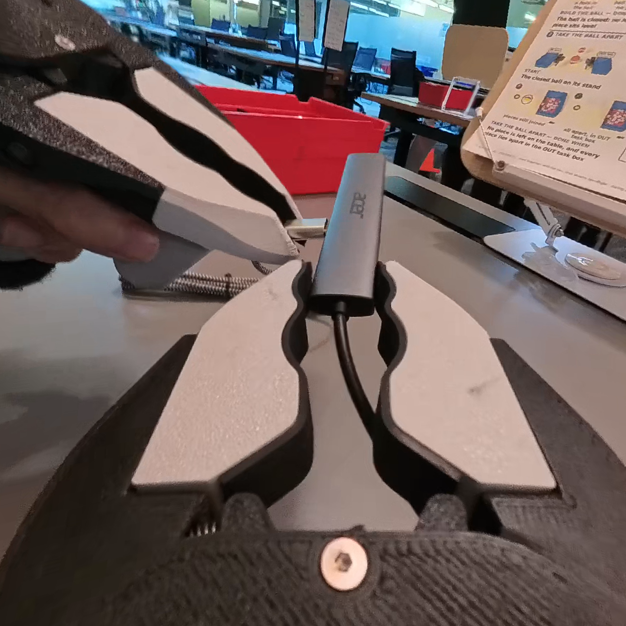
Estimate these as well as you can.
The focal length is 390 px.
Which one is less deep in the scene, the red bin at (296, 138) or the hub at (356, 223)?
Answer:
The hub.
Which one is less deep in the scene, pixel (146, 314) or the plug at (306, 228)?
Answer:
The plug at (306, 228).
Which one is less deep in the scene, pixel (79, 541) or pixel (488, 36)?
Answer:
Pixel (79, 541).
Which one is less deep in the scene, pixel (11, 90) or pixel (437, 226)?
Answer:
Pixel (11, 90).
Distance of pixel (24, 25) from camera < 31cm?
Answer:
Yes.
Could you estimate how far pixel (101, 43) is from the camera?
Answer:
14.5cm.
